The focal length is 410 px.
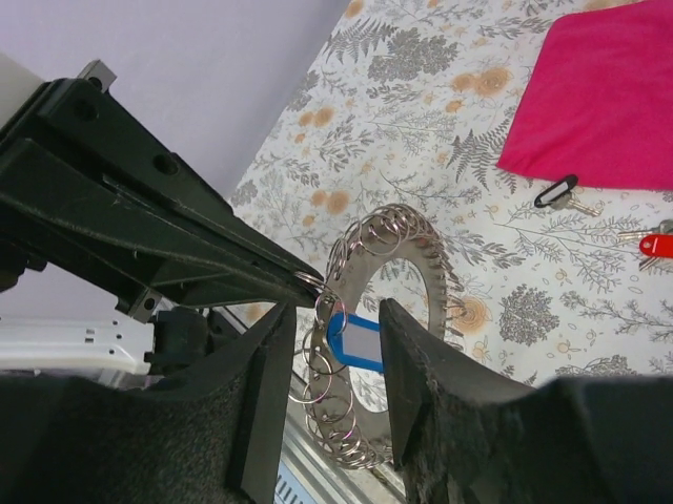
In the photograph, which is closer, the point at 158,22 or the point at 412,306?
the point at 412,306

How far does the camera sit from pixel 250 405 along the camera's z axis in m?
0.075

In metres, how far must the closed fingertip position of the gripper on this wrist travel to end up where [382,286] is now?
0.377

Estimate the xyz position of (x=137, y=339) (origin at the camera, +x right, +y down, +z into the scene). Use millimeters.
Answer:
(-237, 97, 477)

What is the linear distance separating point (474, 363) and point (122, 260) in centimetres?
15.5

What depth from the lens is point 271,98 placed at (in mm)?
823

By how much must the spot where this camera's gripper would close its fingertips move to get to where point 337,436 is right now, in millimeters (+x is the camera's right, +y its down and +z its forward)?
(-1, 63, 37)

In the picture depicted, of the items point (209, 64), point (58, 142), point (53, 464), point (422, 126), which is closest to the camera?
point (53, 464)

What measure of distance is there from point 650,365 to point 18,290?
2.773 ft

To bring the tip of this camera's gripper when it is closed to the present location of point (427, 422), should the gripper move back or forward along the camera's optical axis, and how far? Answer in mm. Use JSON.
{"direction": "back", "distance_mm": 80}

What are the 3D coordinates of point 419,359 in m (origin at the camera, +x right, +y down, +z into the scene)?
(0.017, 0.023, 0.090)

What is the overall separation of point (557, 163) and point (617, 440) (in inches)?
18.70

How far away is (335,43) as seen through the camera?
75.3 cm

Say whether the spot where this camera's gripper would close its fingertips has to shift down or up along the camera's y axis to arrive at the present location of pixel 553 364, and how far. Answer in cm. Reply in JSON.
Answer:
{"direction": "down", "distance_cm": 8.5}

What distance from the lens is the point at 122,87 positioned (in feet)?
2.101

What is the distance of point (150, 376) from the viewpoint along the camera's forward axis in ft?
1.681

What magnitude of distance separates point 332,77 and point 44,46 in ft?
1.403

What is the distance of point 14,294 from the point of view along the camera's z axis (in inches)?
25.84

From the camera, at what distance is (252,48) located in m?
0.757

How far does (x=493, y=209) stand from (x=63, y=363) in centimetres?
50.8

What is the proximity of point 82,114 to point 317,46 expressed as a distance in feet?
2.557

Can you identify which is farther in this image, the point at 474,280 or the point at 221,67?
the point at 221,67

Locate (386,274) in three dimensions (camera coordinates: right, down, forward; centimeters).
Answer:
(5.9, 2.3, 52.5)

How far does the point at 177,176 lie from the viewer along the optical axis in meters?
0.166

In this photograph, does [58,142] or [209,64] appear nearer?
[58,142]

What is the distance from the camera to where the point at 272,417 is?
0.099 meters

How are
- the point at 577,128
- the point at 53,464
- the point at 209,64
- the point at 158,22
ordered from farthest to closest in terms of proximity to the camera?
the point at 209,64
the point at 158,22
the point at 577,128
the point at 53,464
